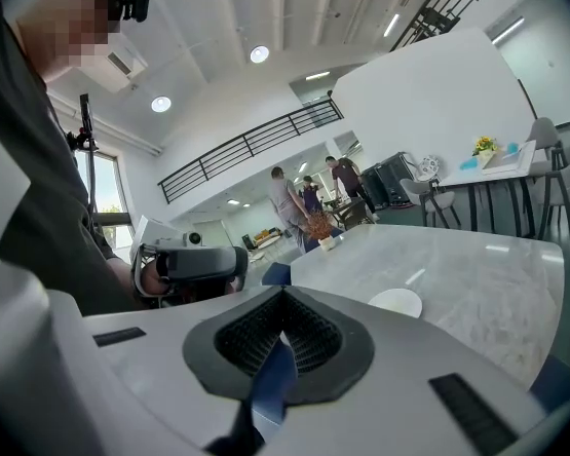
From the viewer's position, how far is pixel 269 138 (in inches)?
154.47

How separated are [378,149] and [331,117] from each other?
182.2 centimetres

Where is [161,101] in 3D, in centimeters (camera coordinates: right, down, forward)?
(-302.7, -299.8, 243.8)

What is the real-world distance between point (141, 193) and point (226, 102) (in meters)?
3.584

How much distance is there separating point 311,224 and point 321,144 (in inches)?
156.68

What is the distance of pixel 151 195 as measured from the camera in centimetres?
349.0

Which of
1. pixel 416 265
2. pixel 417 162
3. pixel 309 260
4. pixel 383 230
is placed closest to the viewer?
pixel 416 265

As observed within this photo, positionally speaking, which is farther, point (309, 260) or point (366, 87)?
point (366, 87)

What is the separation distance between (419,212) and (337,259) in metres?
2.530

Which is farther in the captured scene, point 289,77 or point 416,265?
point 289,77

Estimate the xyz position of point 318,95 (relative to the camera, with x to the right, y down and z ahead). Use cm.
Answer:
(126.7, -482.7, 445.5)

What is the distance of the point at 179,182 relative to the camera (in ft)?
13.037

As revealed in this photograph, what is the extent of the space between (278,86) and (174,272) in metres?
5.589

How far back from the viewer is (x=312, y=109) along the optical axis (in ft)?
12.858

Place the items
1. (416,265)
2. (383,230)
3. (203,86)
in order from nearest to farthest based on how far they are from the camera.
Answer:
(416,265) → (383,230) → (203,86)

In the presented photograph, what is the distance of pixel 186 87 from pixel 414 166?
21.410 feet

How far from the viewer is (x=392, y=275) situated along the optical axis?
1.529 feet

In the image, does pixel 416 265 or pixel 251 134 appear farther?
pixel 251 134

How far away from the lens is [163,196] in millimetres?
4002

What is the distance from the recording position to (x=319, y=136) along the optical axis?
390.7 cm

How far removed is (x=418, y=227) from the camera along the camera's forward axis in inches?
24.38

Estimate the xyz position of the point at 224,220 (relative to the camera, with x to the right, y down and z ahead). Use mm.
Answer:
(-2886, -337, 7132)

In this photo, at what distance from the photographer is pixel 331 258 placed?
0.858m
